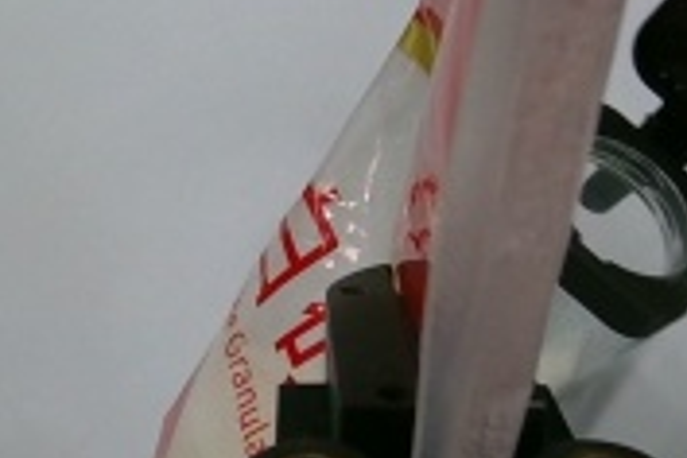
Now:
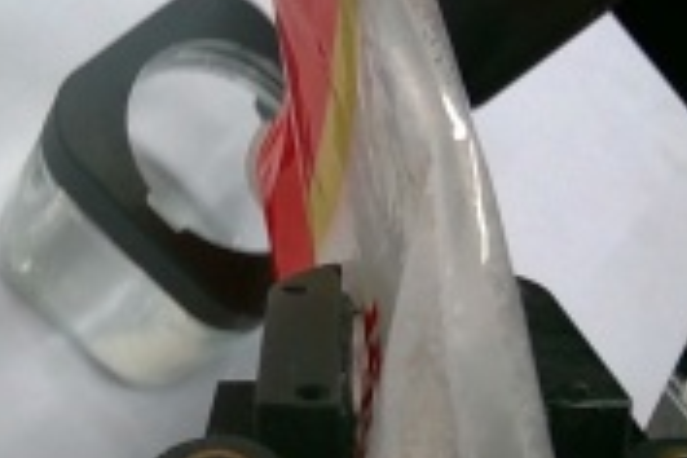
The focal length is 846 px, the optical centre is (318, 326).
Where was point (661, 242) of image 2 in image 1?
out of view
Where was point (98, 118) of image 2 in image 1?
hidden
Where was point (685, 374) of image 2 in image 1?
out of view
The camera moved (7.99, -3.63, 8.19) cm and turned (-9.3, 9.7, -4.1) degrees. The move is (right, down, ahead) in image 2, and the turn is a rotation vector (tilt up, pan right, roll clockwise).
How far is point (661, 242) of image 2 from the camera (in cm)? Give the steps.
Same point in image 1: out of view, so can't triangulate
Estimated depth ≈ 41.8 cm
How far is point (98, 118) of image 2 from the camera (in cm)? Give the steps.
Same point in image 1: hidden, so can't triangulate
Estimated depth ≈ 18.8 cm
